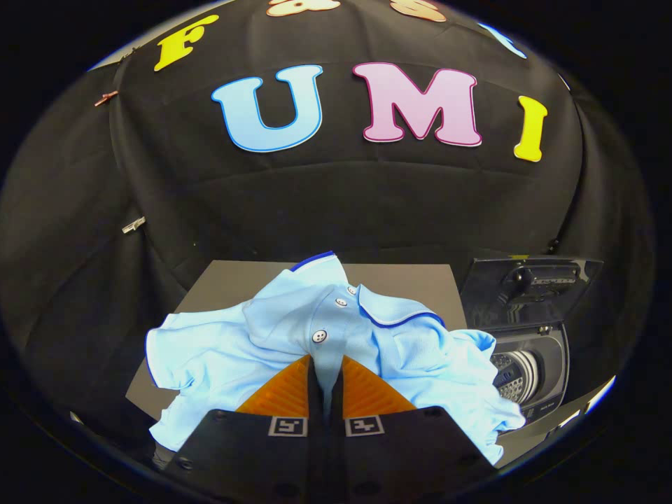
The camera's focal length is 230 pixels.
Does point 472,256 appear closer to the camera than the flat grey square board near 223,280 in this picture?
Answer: No.
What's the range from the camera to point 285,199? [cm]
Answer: 72.7 cm.
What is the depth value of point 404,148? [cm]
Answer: 59.8 cm.
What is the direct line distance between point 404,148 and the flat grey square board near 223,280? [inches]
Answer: 24.8 in.
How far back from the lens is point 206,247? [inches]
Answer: 34.7 in.
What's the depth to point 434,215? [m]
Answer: 0.753 m.
